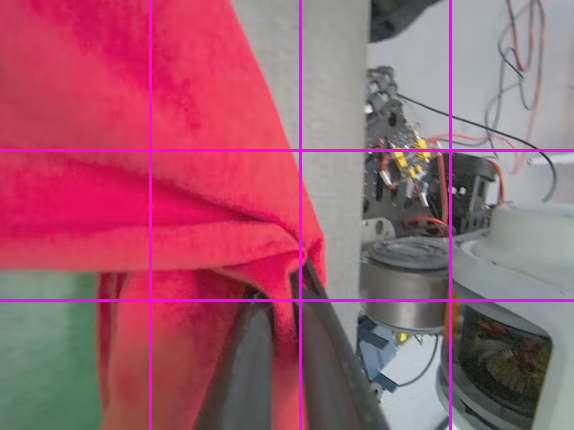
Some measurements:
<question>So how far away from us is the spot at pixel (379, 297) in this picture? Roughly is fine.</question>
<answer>31 centimeters.</answer>
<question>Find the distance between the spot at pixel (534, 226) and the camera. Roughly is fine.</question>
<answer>24 centimeters.</answer>
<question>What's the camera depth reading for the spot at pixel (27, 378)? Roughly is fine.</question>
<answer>10 centimeters.</answer>
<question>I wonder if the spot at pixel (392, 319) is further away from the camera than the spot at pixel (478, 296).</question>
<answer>Yes.</answer>
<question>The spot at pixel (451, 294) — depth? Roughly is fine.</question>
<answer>30 centimeters.</answer>
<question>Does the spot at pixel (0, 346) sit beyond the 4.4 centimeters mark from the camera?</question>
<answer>Yes.</answer>
